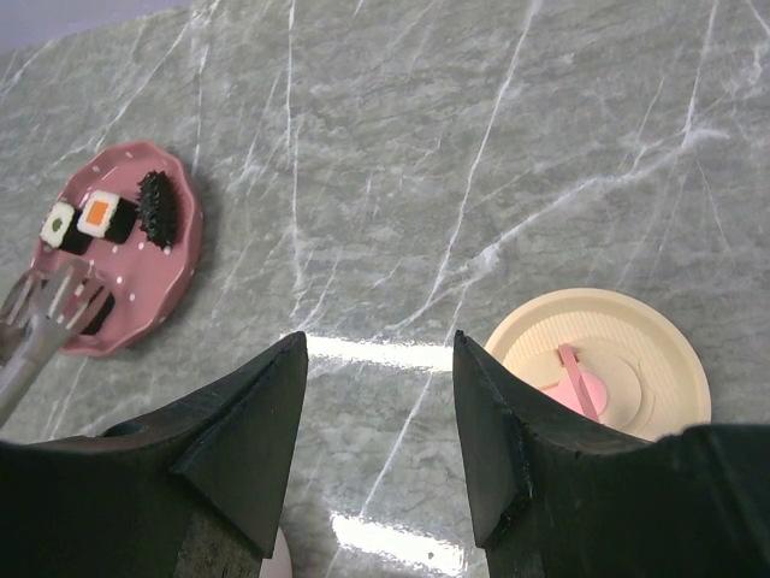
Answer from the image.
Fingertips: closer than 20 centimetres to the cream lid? yes
